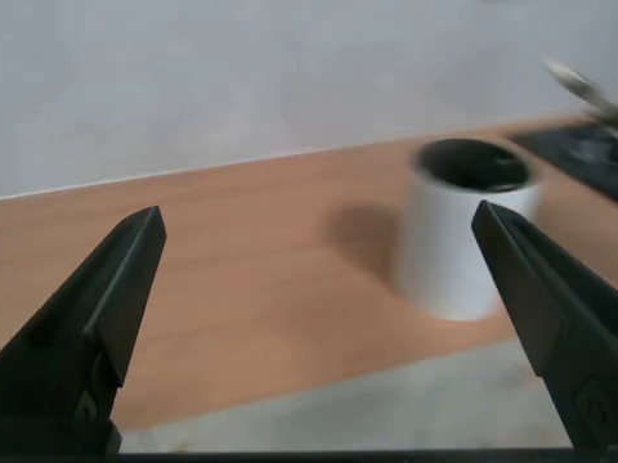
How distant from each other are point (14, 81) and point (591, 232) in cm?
103.9

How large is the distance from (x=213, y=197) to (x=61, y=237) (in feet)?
0.913

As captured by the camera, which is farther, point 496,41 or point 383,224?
point 496,41

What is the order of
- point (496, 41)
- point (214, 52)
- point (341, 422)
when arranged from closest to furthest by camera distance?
point (341, 422) → point (214, 52) → point (496, 41)

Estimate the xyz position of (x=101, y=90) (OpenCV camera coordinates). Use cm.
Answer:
(-39.3, -26.7, 77.0)

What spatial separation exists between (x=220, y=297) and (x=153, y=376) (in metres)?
0.144

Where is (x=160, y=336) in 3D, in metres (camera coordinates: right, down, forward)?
(-0.195, 0.138, 0.537)

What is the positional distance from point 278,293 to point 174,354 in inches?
6.47

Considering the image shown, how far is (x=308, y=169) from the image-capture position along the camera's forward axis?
0.895 m

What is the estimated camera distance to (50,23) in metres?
0.684

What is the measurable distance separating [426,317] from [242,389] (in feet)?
0.855

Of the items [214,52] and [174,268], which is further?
[214,52]

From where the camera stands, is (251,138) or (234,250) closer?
(234,250)

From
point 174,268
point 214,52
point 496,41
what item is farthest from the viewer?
point 496,41

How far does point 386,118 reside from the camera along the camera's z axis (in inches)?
39.87

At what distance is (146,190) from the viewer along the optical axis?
0.827 m

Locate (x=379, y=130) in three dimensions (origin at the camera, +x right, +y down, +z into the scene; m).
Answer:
(0.170, -0.246, 1.024)

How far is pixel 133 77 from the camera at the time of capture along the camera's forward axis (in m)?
0.774

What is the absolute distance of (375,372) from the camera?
493 mm

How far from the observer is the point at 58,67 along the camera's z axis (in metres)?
0.723

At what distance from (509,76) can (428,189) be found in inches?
30.05

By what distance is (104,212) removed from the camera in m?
0.766

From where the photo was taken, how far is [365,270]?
0.637m
